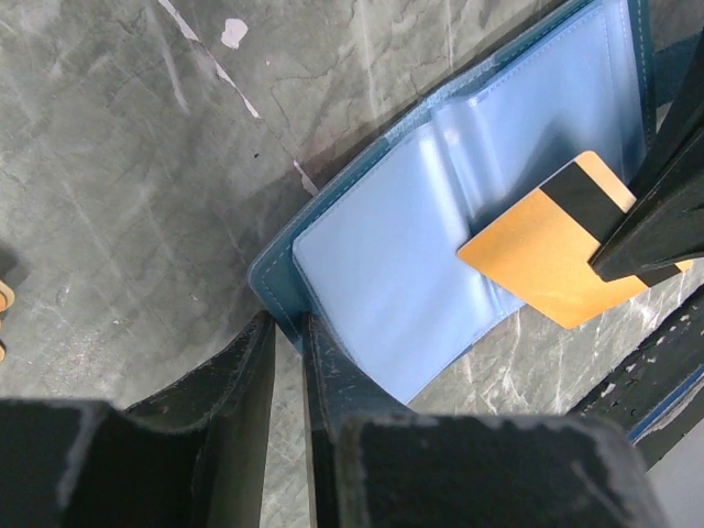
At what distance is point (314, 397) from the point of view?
3.22 inches

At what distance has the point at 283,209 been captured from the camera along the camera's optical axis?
0.14 meters

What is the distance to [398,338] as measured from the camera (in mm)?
174

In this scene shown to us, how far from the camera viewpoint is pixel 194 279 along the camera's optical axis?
13.7 cm

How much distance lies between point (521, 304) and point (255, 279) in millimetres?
125

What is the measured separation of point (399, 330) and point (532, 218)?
6.0cm

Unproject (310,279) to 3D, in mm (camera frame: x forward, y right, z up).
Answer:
(145, -13, -5)

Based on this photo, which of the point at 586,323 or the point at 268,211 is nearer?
the point at 268,211

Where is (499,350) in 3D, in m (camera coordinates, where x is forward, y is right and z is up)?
(0.220, 0.066, -0.039)

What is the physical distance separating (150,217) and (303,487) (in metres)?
0.13

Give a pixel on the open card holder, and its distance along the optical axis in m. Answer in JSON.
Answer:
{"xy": [371, 275], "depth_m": 0.157}

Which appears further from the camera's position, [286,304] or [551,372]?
[551,372]

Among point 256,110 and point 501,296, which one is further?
point 501,296

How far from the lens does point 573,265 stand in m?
0.19

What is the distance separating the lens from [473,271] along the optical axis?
18.3 centimetres

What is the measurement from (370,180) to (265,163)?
1.26 inches

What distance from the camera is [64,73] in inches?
4.03

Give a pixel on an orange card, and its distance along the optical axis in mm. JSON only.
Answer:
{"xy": [536, 253], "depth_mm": 181}

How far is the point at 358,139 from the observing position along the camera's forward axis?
0.474 ft
